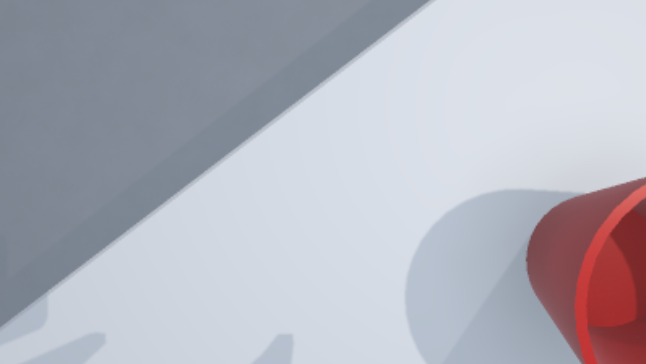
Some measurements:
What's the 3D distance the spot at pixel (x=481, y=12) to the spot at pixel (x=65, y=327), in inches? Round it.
9

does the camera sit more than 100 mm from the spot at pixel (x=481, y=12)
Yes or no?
Yes.

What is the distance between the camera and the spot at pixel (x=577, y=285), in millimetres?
159

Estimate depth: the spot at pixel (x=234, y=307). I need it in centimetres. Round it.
26

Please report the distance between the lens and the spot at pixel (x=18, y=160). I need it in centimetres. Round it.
98

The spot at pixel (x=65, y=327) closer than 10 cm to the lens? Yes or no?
No.

